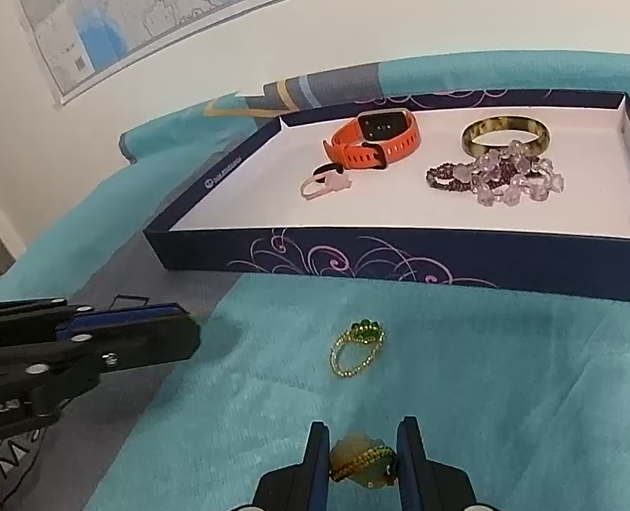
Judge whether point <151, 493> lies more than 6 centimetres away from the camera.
Yes

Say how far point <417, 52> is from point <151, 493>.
Point <151, 493> lies at a distance from point <417, 52> of about 41 centimetres.

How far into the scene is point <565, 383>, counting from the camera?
The distance from the camera to point <565, 383> is 13 centimetres.

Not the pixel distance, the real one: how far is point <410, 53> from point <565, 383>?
Measured in 3D, the distance from point <410, 53> to point <565, 383> is 36 centimetres.

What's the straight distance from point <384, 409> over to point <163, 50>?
From point <384, 409> to point <163, 50> it is 56 centimetres.

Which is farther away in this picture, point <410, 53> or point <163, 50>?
Of point <410, 53> and point <163, 50>, the one with the larger depth is point <163, 50>.

